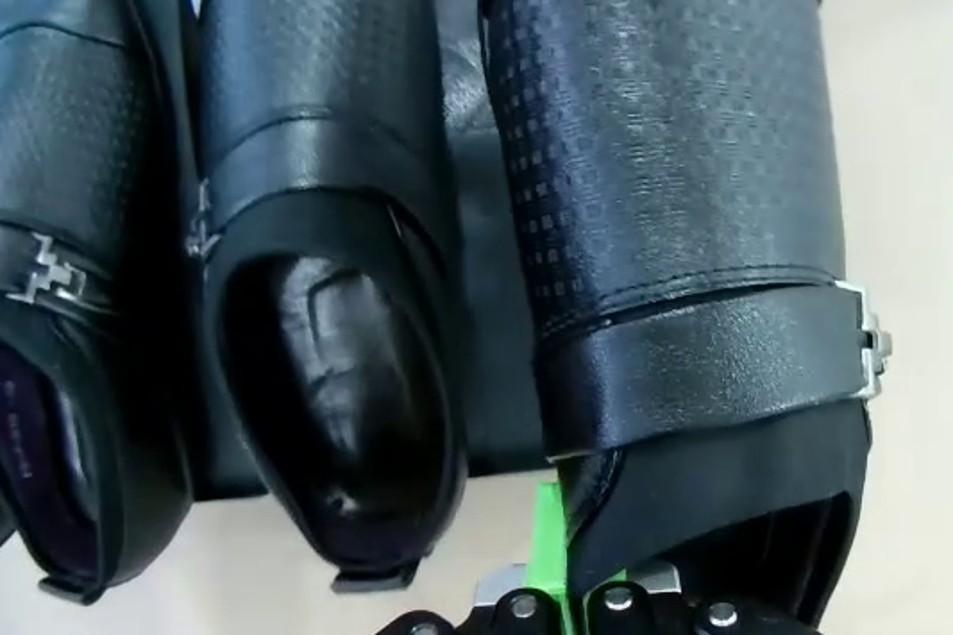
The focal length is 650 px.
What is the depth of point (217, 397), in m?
0.25
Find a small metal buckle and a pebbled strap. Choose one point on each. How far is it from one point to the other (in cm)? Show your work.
Small metal buckle: pixel (59, 279), depth ≈ 16.0 cm
Pebbled strap: pixel (767, 353), depth ≈ 9.8 cm
Gap across the image ≈ 19.5 cm
Depth gap = 16.0 − 9.8 = 6.2 cm
Total distance = √(gap across the image² + depth gap²) = √(19.5² + 6.2²) = 20.5 cm
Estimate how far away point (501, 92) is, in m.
0.12
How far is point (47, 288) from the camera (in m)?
0.16
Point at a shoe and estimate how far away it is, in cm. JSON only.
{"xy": [326, 237], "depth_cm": 15.0}
